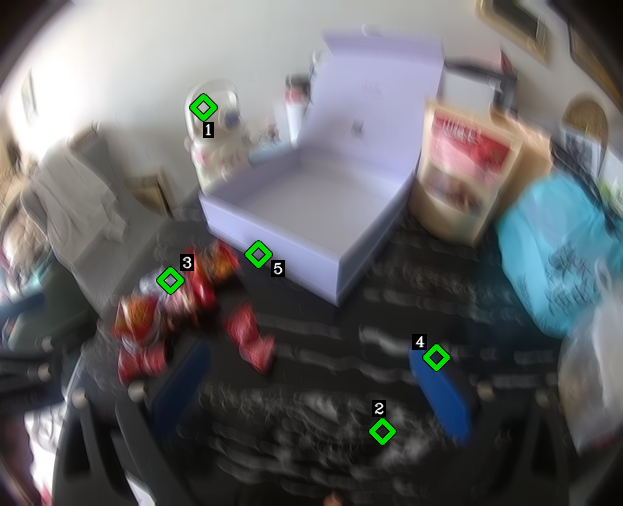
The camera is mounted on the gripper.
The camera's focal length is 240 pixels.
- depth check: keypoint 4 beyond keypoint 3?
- No.
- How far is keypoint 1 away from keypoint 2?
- About 46.5 cm.
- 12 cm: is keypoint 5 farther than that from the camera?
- Yes.
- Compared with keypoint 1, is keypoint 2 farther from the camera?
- No.
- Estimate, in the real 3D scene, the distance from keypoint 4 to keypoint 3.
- ~27.1 cm
